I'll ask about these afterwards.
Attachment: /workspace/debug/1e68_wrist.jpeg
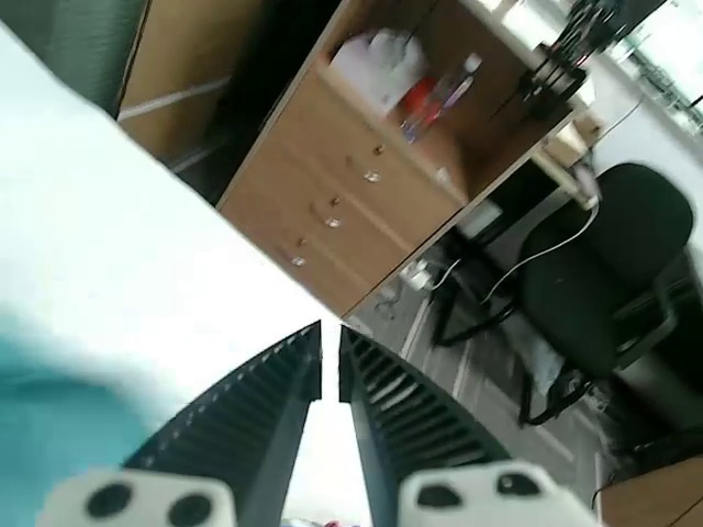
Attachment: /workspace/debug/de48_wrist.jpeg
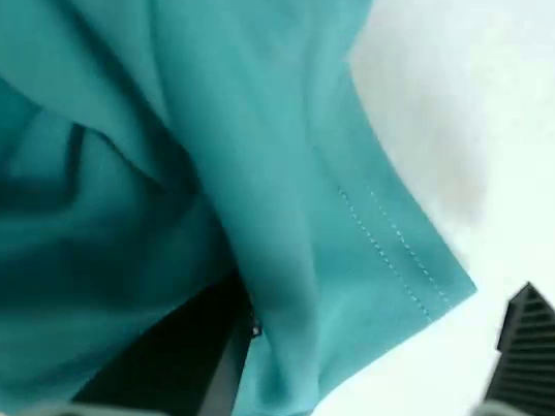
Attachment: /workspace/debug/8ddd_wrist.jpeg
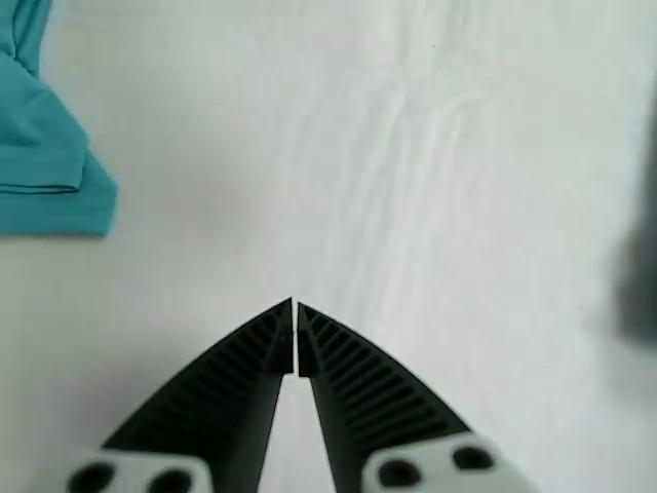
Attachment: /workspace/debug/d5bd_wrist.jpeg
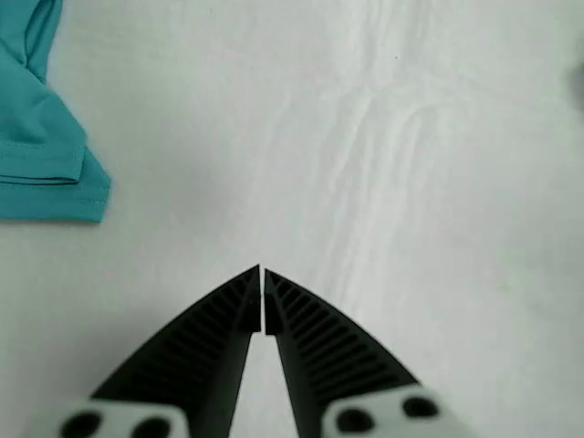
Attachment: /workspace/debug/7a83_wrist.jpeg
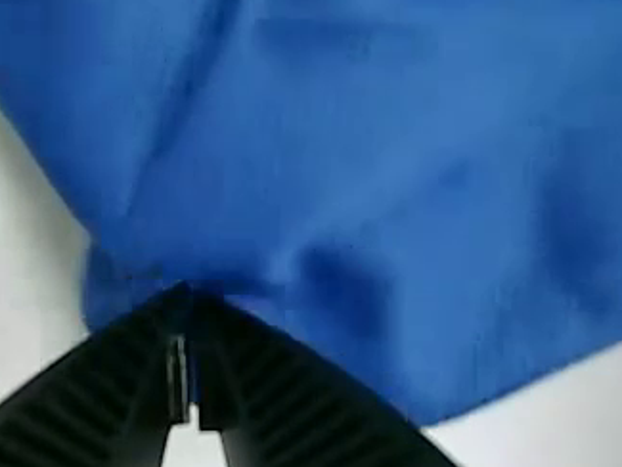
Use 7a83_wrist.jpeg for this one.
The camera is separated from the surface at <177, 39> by 0.14 metres.
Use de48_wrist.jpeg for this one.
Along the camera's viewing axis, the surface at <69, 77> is 0.11 metres out.
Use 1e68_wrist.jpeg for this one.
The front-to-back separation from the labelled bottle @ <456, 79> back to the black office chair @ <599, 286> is 0.69 metres.
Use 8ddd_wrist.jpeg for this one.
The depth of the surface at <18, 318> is 0.22 metres.
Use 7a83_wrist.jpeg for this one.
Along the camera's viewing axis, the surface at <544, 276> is 0.16 metres out.
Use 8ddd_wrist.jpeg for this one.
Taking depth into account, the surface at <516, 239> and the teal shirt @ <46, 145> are 0.20 metres apart.
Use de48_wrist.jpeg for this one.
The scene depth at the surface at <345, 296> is 0.13 metres.
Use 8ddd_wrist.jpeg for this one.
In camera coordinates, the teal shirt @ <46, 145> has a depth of 0.20 metres.
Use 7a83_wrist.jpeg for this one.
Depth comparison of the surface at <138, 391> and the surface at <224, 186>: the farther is the surface at <224, 186>.
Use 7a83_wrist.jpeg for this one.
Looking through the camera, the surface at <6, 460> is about 0.09 metres away.
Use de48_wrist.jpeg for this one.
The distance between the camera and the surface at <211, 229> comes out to 0.13 metres.
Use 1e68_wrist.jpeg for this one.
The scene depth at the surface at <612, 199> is 1.78 metres.
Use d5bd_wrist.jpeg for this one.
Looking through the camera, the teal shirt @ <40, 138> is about 0.20 metres away.
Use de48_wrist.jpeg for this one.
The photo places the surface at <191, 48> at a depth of 0.11 metres.
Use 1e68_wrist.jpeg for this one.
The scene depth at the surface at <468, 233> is 2.07 metres.
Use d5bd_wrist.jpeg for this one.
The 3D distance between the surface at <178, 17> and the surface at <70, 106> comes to 0.07 metres.
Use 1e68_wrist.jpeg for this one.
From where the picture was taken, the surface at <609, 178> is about 1.76 metres away.
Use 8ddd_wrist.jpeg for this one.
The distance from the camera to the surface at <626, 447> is 0.19 metres.
